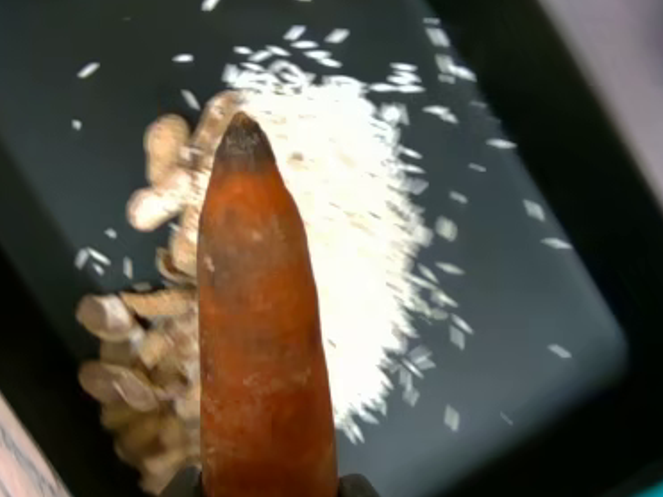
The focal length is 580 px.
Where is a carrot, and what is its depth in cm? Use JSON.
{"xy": [265, 397], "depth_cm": 8.0}
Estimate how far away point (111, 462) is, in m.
0.197
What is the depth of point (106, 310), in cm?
19.5
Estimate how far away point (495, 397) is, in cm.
20.4
